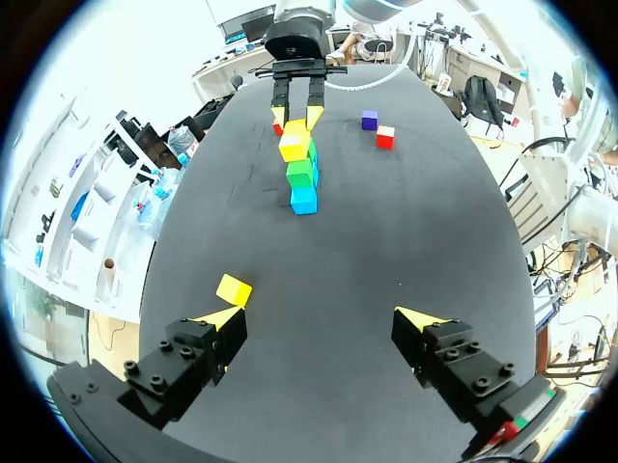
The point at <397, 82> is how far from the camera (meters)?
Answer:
0.463 meters.
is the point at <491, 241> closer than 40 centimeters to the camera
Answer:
Yes.
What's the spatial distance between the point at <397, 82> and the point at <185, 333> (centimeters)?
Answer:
71.7 centimeters.
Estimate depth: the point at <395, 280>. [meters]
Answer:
0.231 meters.
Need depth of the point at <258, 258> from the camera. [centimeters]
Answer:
27.6 centimeters.
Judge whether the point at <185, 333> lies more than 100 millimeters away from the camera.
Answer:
No.
